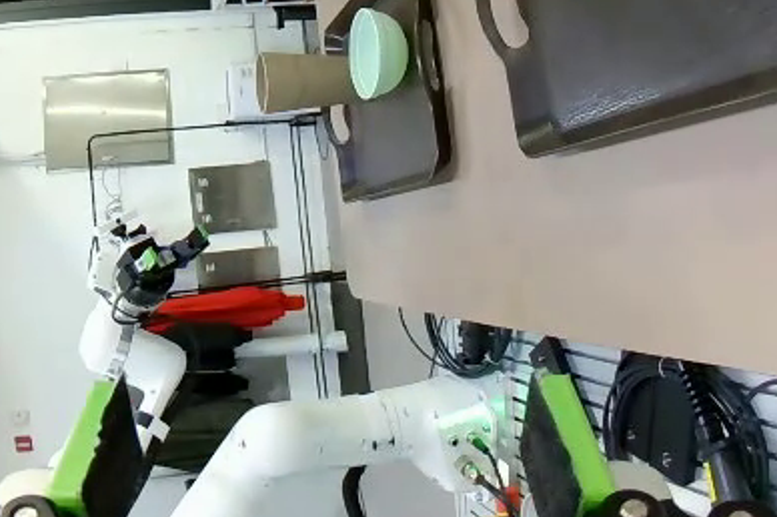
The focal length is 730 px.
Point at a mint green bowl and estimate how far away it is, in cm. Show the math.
Location: (379, 47)
Opposite edges: (379, 13), (379, 95)
Size in the image = 95 - 13 = 82 px
Physical size ≈ 9.9 cm
Distance = focal length * physical size / size in the image = 730 * 9.9 / 82 = 88.1 cm
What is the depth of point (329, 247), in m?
4.516
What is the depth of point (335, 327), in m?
4.365
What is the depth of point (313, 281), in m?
4.402
